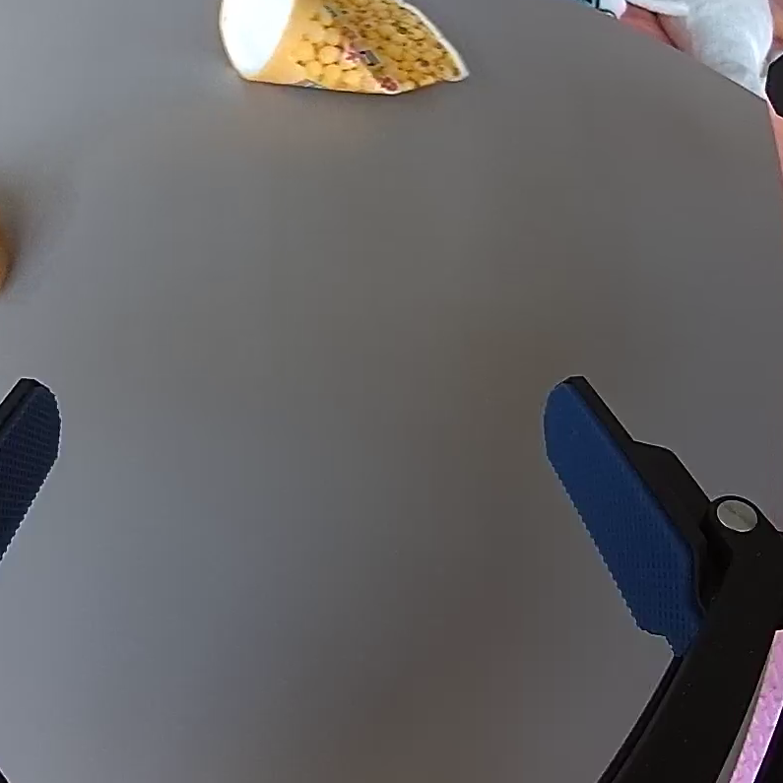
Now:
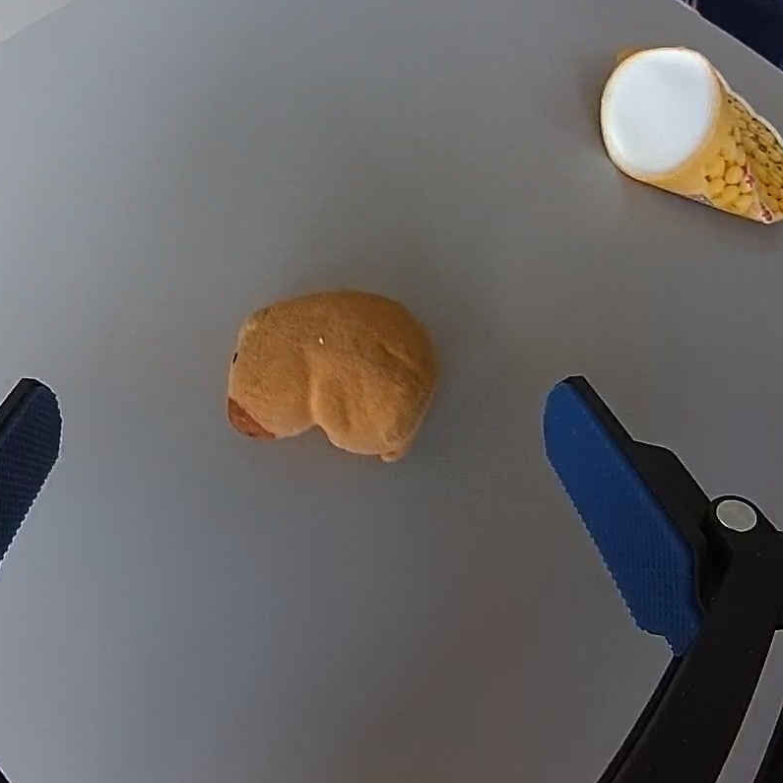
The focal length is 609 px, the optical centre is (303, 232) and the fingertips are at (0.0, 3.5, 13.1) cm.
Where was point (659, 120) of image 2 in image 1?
[257, 23]
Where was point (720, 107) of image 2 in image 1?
out of view
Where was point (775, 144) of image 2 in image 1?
[418, 24]
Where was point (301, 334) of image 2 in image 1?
out of view
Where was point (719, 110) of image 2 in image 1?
[298, 1]
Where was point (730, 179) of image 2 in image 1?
[325, 59]
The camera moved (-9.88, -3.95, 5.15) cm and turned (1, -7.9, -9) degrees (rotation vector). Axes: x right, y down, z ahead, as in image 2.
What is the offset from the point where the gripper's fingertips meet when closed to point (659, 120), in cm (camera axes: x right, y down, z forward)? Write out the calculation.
Match in image 1: (257, 23)
Lens distortion: too large to triangulate
Depth ≈ 18.3 cm
Right of the camera ≈ 12.4 cm
Down from the camera ≈ -3.9 cm
Offset = (right, down, depth) - fingertips = (12.4, -3.9, 18.3) - (0.0, 3.5, 13.1) = (12.4, -7.4, 5.2) cm
Would closing now pinch that exact spot? no
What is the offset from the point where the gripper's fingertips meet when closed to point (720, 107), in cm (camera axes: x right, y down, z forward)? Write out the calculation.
Match in image 1: out of view, so can't triangulate
Depth ≈ 16.7 cm
Right of the camera ≈ 14.1 cm
Down from the camera ≈ -4.2 cm
Offset = (right, down, depth) - fingertips = (14.1, -4.2, 16.7) - (0.0, 3.5, 13.1) = (14.1, -7.7, 3.6) cm
Would closing now pinch that exact spot? no
